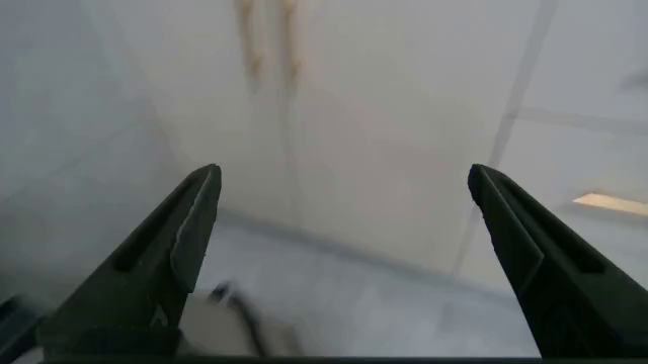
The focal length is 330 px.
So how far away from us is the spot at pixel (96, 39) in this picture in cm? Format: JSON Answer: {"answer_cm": 72.3}
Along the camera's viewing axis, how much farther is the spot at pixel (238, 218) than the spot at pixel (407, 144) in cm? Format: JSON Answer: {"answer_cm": 40.3}
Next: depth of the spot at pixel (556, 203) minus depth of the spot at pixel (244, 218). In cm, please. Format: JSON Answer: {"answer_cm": -46.1}
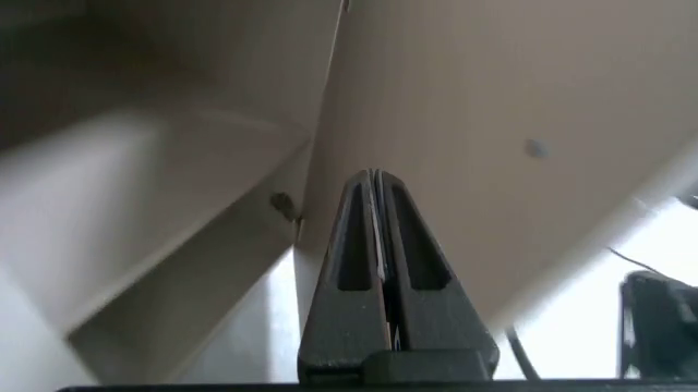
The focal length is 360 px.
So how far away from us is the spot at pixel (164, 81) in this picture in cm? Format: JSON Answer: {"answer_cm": 49.7}
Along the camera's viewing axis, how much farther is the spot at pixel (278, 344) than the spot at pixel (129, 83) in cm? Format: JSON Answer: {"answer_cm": 24.6}
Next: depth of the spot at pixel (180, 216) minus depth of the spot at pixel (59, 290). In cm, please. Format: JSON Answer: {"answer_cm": 8.5}
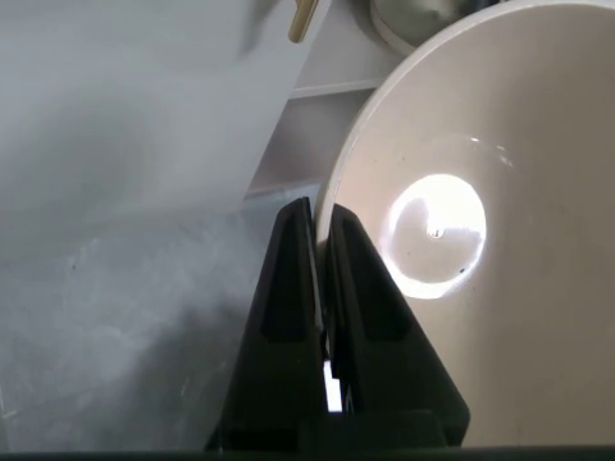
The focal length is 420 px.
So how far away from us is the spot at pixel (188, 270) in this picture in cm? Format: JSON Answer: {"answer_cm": 74.2}
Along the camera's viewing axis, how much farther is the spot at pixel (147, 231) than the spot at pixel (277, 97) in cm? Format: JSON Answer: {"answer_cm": 34.5}
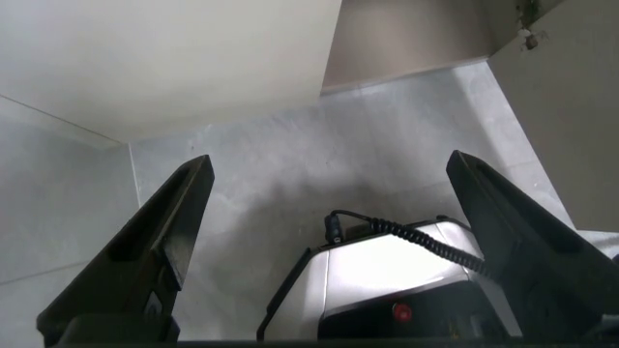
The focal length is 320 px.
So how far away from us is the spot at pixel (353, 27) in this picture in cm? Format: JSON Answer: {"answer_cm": 56.9}
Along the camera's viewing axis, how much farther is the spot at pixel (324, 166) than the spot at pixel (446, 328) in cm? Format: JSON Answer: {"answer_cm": 26.3}
